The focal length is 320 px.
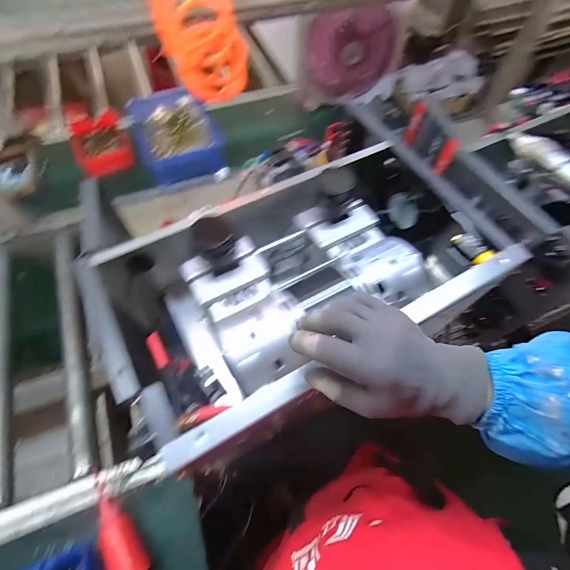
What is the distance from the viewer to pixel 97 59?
1223mm

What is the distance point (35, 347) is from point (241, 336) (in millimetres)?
806

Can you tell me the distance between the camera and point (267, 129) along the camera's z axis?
109.1cm

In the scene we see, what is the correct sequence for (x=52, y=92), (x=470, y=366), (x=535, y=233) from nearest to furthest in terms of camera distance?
(x=470, y=366) → (x=535, y=233) → (x=52, y=92)

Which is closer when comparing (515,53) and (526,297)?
(526,297)

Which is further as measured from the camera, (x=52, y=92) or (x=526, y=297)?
(x=52, y=92)

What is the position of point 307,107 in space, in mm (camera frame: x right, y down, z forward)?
(76, -604, 1079)

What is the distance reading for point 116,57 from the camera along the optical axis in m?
1.649

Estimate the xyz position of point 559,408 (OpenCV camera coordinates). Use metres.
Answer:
(0.192, 0.086, 0.220)

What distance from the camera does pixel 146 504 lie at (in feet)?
1.629

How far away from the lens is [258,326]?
0.382 metres

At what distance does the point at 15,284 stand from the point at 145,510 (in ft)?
2.199

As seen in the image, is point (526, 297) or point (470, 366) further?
point (526, 297)

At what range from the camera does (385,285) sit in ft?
1.367

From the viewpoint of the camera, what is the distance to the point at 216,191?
961 mm

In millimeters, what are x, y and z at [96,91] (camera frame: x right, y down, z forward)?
(-710, -727, 1205)

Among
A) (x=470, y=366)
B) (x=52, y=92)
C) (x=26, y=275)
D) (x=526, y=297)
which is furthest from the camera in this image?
(x=52, y=92)

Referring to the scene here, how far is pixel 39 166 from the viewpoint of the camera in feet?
2.919

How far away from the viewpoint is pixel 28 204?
0.822m

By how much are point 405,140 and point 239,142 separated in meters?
0.598

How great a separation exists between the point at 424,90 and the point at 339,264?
90.9cm

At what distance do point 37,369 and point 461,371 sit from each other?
104.5 centimetres

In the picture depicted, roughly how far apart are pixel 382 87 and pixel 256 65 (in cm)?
53.8
